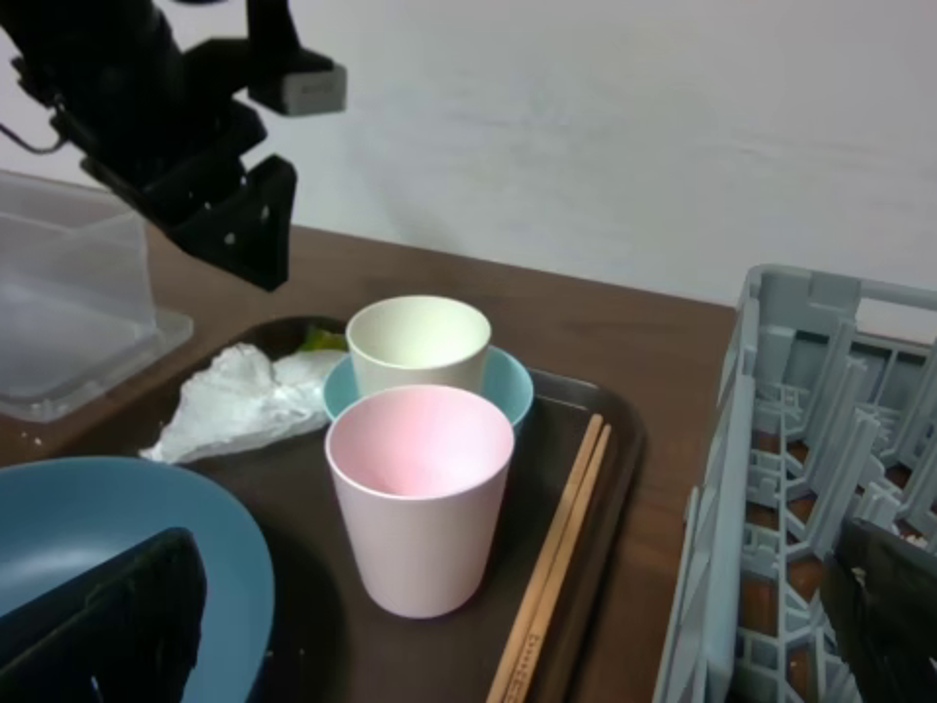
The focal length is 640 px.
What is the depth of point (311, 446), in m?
0.382
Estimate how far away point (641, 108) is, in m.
0.552
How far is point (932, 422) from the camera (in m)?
0.403
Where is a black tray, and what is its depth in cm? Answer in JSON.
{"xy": [356, 653], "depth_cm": 26.6}
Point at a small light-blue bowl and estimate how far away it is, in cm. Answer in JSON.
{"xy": [506, 377], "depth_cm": 37.9}
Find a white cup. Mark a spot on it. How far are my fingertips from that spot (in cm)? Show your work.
Where the fingertips would meet: at (502, 581), depth ~ 9.5 cm
White cup: at (420, 334), depth ~ 35.8 cm
Forward = object depth - fingertip depth = 35.8 - 9.5 = 26.3 cm
Right of the fingertips ~ -4.6 cm
Down from the fingertips ~ -4.3 cm
Distance = sqrt(forward**2 + right**2 + down**2) = sqrt(26.3**2 + (-4.6)**2 + (-4.3)**2) = 27.0 cm
